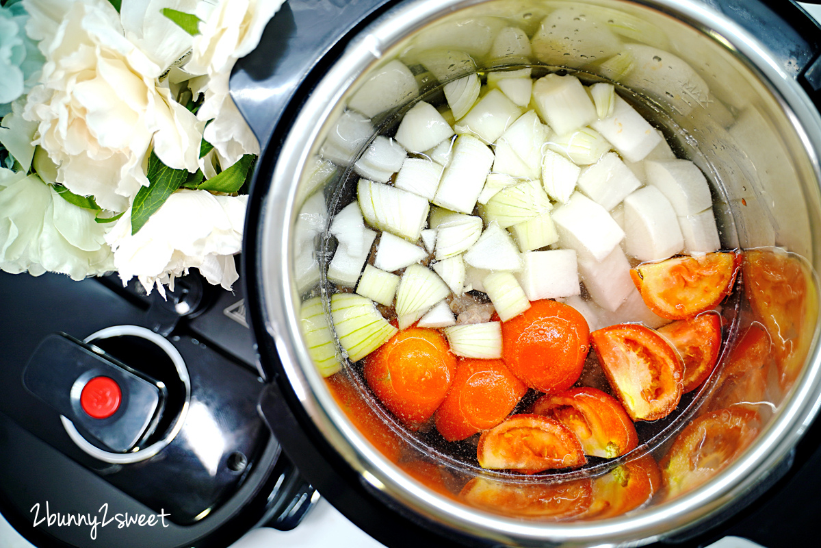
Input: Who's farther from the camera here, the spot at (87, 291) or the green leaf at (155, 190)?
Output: The spot at (87, 291)
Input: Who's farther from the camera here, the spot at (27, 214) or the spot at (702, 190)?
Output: The spot at (702, 190)
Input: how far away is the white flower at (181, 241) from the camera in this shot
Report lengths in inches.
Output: About 10.0in
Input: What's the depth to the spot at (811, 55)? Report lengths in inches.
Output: About 9.1in
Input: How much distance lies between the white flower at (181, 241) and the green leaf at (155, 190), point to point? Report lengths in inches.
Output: About 1.3in
